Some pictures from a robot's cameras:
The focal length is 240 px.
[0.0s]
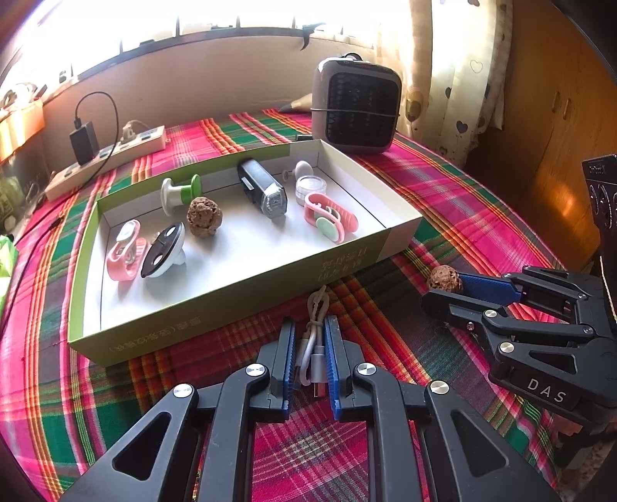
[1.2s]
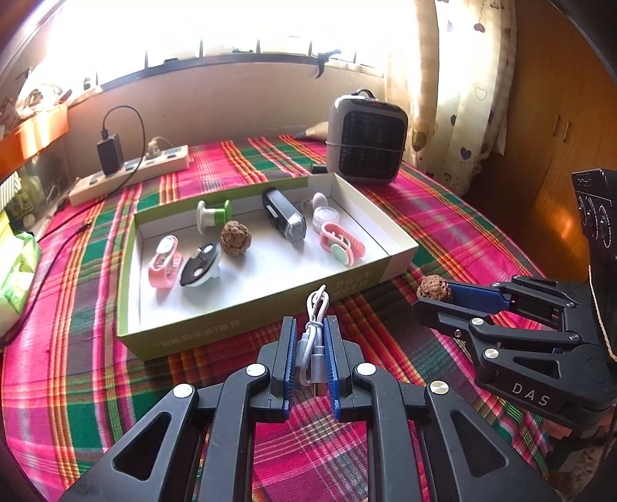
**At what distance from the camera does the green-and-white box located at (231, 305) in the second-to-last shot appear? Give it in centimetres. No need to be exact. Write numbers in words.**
twelve centimetres

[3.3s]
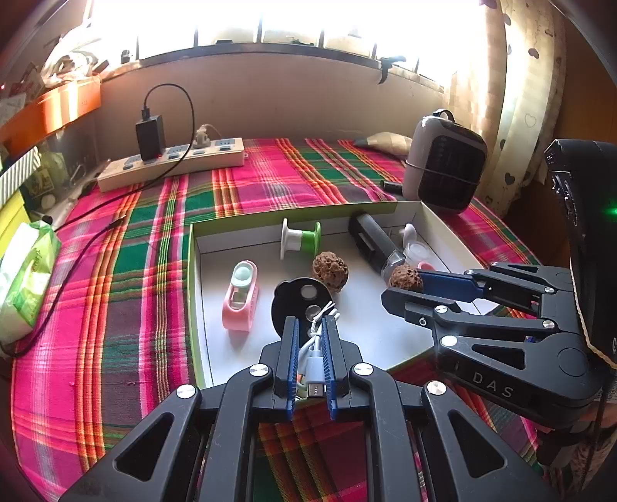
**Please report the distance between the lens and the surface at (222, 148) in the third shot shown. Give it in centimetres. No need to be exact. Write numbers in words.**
thirty-two centimetres

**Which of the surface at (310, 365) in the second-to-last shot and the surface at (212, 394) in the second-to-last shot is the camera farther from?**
the surface at (310, 365) in the second-to-last shot

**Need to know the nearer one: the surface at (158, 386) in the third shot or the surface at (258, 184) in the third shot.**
the surface at (158, 386) in the third shot

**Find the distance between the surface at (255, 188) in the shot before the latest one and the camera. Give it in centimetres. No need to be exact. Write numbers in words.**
twenty-five centimetres

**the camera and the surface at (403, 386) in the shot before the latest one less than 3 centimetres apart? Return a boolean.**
false

